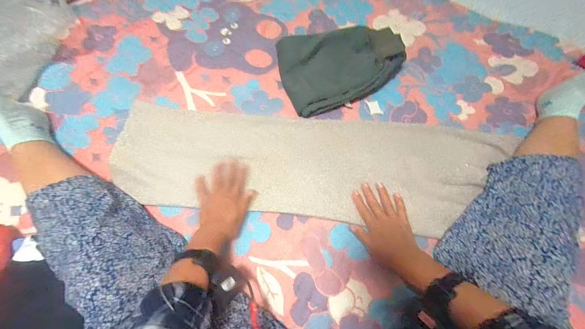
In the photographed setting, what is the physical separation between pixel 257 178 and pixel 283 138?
0.110 m

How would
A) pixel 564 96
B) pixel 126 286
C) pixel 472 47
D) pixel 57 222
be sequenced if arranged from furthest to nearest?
1. pixel 472 47
2. pixel 564 96
3. pixel 57 222
4. pixel 126 286

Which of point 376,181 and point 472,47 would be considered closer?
point 376,181

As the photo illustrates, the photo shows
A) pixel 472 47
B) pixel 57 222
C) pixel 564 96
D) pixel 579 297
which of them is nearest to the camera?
pixel 57 222

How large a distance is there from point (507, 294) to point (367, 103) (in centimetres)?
45.2

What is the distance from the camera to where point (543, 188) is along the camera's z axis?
18.82 inches

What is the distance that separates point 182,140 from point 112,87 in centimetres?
23.5

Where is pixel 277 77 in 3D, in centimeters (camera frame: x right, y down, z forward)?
(-3.7, -22.0, 63.8)

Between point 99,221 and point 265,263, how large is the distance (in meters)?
0.296

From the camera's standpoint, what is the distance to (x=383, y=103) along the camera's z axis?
63.0 cm

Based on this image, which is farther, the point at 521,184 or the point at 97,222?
the point at 521,184

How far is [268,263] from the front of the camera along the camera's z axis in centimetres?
49.2

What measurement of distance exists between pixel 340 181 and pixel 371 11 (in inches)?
21.12

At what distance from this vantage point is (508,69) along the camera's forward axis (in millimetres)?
673

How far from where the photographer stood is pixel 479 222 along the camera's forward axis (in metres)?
0.486

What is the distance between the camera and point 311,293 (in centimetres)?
47.6

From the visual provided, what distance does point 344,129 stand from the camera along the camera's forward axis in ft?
1.976

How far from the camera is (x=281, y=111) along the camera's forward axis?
0.610 meters

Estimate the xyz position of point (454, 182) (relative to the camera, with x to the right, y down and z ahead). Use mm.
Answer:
(349, 39, 546)

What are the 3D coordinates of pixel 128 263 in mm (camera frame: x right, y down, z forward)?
(-252, 152, 391)

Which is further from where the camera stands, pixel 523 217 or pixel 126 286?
pixel 523 217

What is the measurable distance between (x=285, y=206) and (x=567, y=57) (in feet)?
2.832

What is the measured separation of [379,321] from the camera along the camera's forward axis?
0.454 metres
